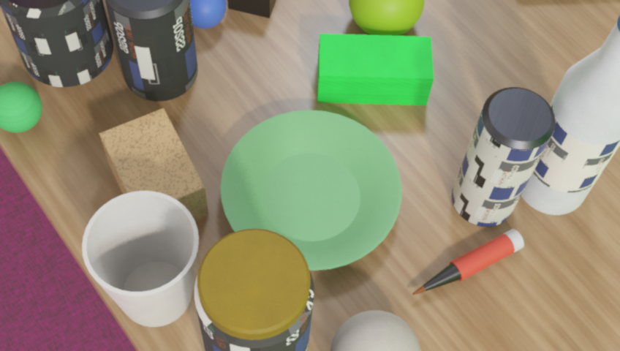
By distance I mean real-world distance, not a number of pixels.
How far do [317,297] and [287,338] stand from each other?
5.83 inches

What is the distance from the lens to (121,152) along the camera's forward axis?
0.72 meters

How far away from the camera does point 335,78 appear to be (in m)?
0.78

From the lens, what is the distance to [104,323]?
1.66 metres

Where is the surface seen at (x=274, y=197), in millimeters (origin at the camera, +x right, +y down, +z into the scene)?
(-29, 18, 756)

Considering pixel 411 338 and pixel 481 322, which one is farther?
pixel 481 322

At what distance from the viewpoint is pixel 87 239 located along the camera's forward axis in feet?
2.07

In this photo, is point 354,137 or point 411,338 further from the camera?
point 354,137

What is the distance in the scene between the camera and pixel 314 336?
0.70m

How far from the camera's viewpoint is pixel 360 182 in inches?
30.08

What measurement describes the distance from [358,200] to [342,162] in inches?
1.50

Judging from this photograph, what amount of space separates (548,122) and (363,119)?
198 millimetres

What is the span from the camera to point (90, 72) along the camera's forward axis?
79.4 cm

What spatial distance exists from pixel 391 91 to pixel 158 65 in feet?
0.66

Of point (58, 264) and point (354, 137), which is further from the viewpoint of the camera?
point (58, 264)

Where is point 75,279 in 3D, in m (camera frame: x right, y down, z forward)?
(-0.437, 0.194, 1.697)

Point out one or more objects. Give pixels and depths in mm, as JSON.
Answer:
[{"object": "jar", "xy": [254, 294], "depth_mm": 563}, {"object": "block", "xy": [374, 69], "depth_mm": 776}]

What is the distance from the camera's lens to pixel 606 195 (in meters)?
0.77
